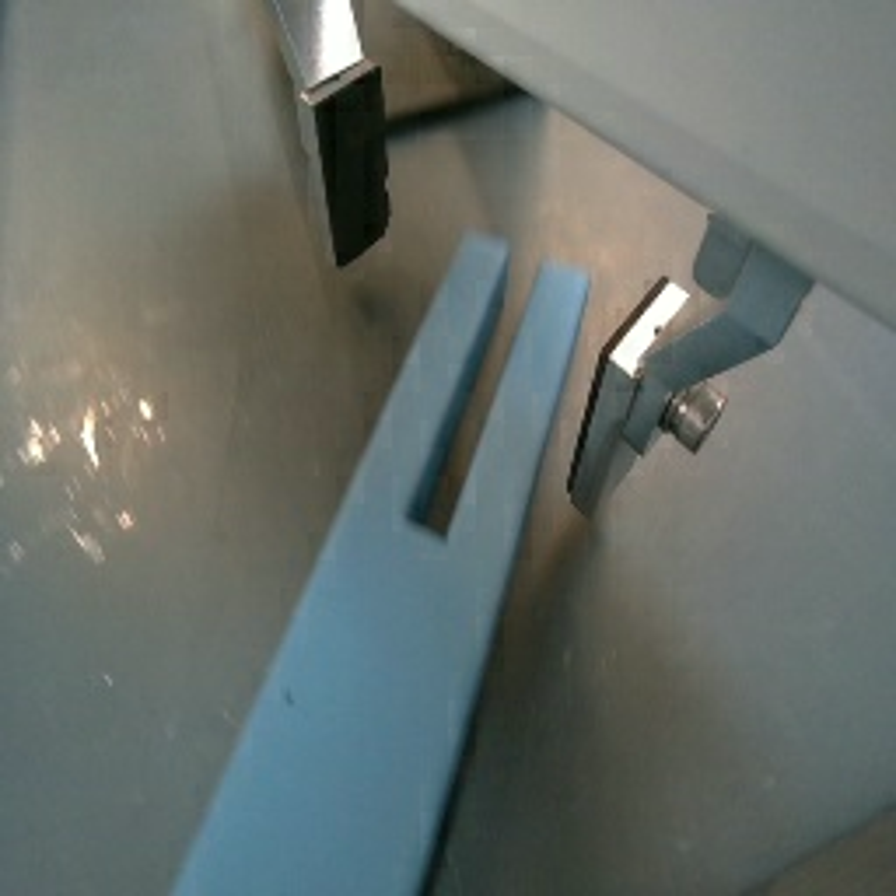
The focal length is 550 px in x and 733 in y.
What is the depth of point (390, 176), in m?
0.202
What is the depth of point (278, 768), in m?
0.100
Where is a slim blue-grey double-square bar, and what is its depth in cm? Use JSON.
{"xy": [337, 782], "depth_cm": 9.9}
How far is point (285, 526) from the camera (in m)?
0.140
